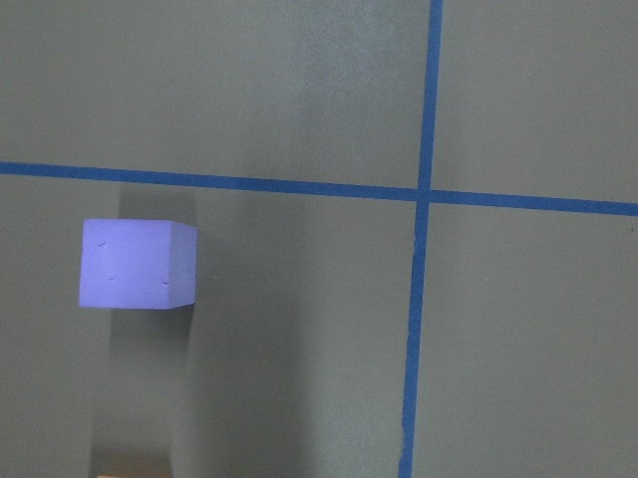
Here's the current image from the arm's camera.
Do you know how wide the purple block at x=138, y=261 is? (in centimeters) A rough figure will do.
Approximately 8 cm.
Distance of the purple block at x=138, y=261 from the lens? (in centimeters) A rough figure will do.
About 31 cm from the camera.
